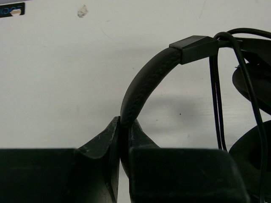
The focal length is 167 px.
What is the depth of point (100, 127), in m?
0.353
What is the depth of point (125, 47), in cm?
36.6
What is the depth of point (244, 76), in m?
0.123
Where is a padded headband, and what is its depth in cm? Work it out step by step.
Position in the image: (146, 82)
Endpoints: (120, 117), (173, 48)
Apparent size = √((173 - 120)² + (117 - 48)²) = 87 px
Physical size ≈ 6.1 cm
Depth = focal length · physical size / apparent size = 167 · 6.1 / 87 = 11.7 cm
